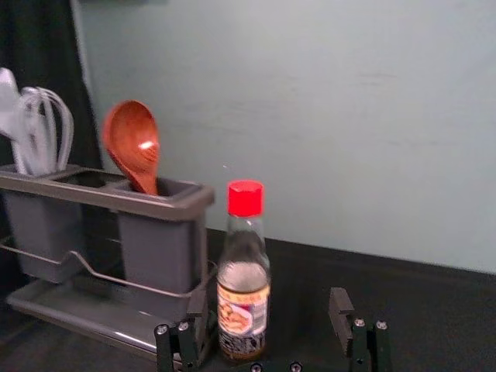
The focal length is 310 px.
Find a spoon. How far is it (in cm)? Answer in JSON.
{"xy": [129, 127], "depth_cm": 27.3}
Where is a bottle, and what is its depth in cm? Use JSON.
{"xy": [243, 277], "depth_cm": 24.9}
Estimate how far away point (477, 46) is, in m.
0.608
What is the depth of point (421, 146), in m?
0.687
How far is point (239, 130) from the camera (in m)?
0.800
